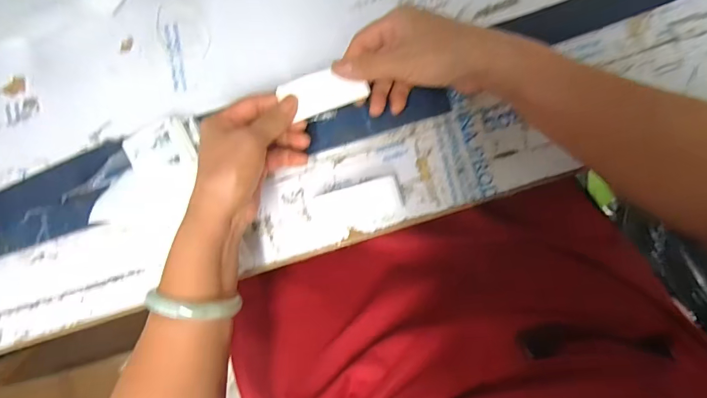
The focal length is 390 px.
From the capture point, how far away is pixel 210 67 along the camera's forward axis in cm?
40.2

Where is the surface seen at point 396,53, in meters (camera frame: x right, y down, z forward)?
(0.033, -0.113, 0.305)

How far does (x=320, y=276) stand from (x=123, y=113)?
274 millimetres

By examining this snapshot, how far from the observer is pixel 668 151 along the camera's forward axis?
27.0 centimetres

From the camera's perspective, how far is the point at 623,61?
36.0 cm

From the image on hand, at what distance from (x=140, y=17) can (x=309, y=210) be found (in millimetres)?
273

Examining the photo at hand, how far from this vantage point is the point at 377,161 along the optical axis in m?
0.381

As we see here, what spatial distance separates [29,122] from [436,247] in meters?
0.470

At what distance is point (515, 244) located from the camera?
435 mm

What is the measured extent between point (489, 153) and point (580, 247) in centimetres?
14.2

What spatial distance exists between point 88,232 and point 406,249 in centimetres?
34.4

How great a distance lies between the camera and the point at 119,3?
1.354 feet

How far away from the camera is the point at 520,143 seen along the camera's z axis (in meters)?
0.365

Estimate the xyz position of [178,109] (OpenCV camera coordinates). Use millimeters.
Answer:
(-178, -91, 400)

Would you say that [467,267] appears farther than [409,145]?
Yes

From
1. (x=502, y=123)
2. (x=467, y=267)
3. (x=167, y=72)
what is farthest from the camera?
(x=467, y=267)

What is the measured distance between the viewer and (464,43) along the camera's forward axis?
0.284 metres

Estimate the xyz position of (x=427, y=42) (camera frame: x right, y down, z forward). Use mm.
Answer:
(55, -117, 294)

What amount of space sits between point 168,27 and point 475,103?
1.059 ft

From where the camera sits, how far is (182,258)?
292 mm

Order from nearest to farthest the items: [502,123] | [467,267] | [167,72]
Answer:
[502,123] → [167,72] → [467,267]

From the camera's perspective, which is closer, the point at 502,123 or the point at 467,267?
the point at 502,123

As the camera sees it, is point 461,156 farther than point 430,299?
No
